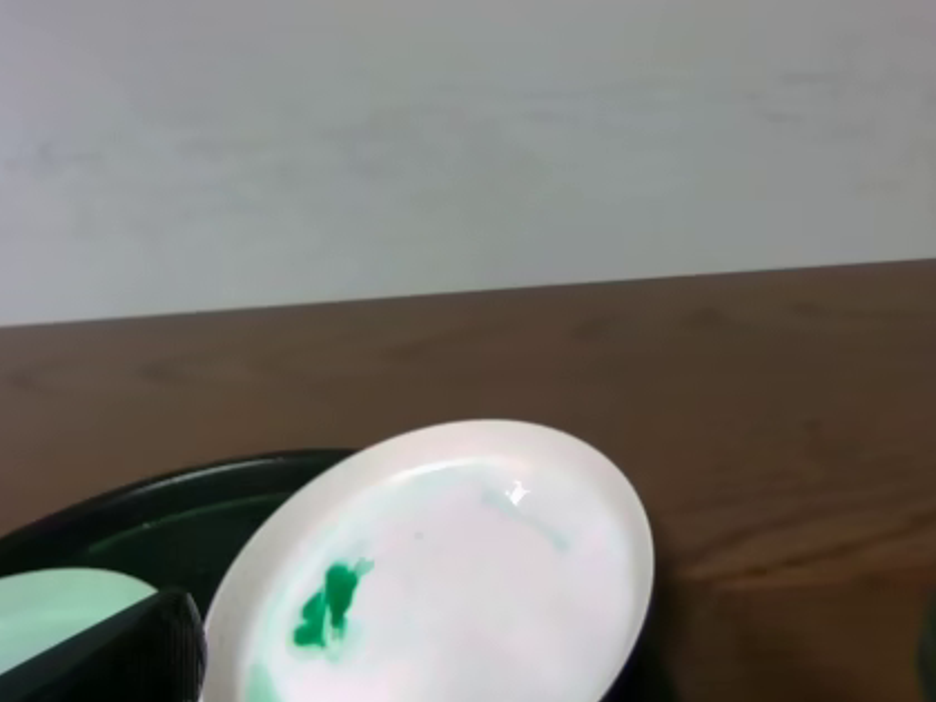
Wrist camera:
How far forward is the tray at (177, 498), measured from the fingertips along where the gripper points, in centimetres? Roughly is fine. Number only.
25

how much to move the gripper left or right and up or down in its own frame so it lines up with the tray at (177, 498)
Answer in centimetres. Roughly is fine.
left 20 and down 14

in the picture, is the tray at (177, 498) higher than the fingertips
yes

